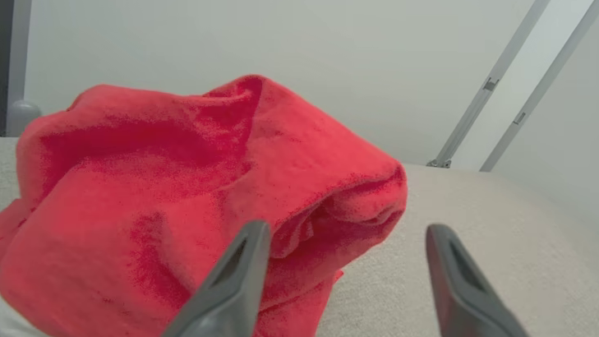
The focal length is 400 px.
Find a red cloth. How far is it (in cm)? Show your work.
Position in the image: (154, 168)
Edges: (27, 129), (317, 322)
Span in the image = sqrt((317 - 27)^2 + (322 - 129)^2) = 348 px
Physical span: about 15.3 cm
Distance = focal length * physical span / span in the image = 400 * 15.3 / 348 = 17.6 cm
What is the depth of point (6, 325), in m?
0.150
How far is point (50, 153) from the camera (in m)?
0.167
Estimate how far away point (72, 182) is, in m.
0.164
